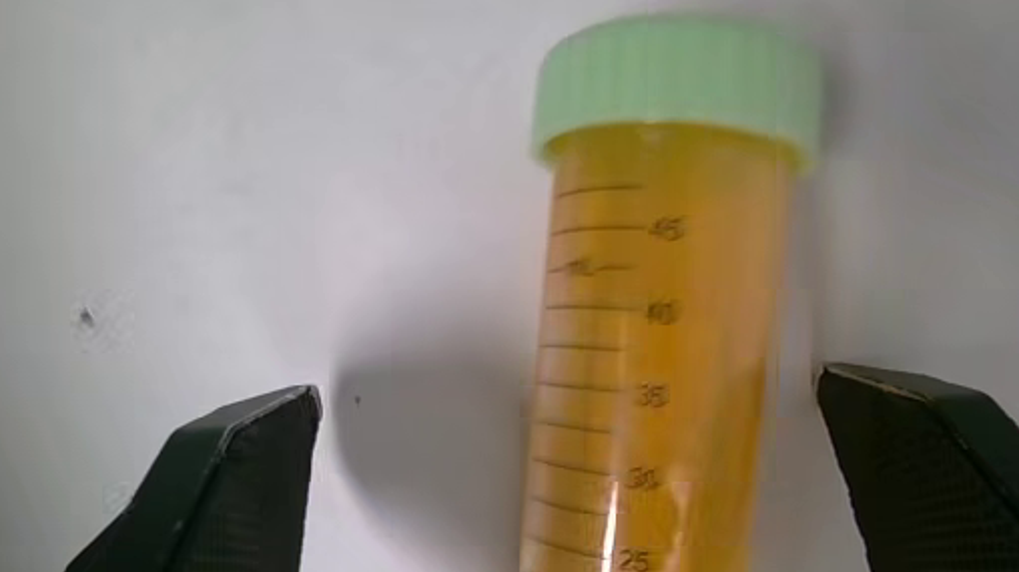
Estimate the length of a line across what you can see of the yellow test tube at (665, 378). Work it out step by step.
True size ~ 2.6 cm
Edge pixels: (537, 373), (765, 382)
Apparent size = sqrt((765 - 537)**2 + (382 - 373)**2) = 228 px
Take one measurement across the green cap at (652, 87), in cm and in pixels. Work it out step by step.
True size ~ 3.2 cm
Edge pixels: (539, 85), (822, 92)
Apparent size = sqrt((822 - 539)**2 + (92 - 85)**2) = 283 px
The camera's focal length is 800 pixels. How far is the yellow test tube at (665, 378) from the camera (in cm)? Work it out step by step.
Distance from the camera = focal length * true size / apparent size = 800 * 2.6 / 228 = 9.1 cm
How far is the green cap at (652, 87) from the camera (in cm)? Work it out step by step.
Distance from the camera = focal length * true size / apparent size = 800 * 3.2 / 283 = 9.0 cm
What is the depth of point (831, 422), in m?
0.100
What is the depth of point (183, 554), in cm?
6.5
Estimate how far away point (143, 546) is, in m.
0.064
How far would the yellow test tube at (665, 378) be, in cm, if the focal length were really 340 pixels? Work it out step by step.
Distance from the camera = focal length * true size / apparent size = 340 * 2.6 / 228 = 3.9 cm
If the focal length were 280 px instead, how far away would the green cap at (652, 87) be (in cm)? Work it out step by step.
Distance from the camera = focal length * true size / apparent size = 280 * 3.2 / 283 = 3.2 cm
